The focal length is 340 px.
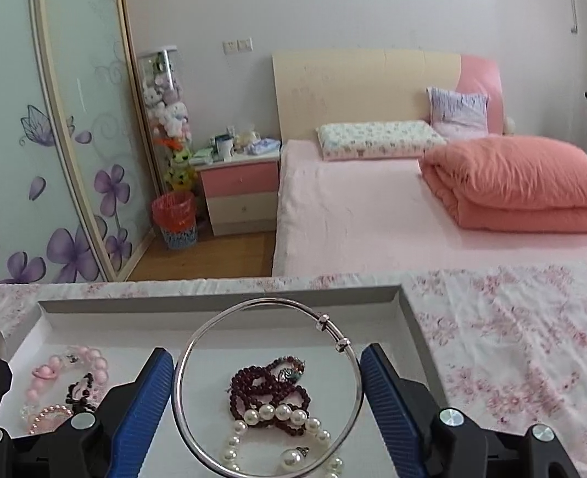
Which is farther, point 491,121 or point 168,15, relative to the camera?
point 491,121

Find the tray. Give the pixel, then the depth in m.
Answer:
[213, 302], 0.255 m

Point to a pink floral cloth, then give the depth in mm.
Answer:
[543,374], 185 mm

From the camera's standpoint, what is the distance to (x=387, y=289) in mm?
245

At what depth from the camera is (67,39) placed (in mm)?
1154

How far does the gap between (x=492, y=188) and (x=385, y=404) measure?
1.00 m

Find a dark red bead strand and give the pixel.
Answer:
(263,385)

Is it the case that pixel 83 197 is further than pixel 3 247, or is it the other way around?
pixel 83 197

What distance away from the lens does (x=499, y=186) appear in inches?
34.84

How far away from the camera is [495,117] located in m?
1.85

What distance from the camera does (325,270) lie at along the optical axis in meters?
0.88

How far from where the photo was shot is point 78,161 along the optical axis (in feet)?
4.39

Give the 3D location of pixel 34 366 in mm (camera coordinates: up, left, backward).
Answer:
(-110, 229, -220)

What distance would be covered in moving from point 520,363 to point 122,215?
1.92 metres

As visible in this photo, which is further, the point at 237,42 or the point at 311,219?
the point at 237,42

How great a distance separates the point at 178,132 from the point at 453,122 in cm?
164.8

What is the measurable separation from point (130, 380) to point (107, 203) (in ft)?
5.36

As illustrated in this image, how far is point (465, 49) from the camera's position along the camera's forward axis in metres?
1.79

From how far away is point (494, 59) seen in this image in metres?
1.79

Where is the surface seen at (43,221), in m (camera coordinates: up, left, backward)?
(0.090, 1.014, -1.112)

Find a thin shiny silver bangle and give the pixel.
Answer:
(269, 477)
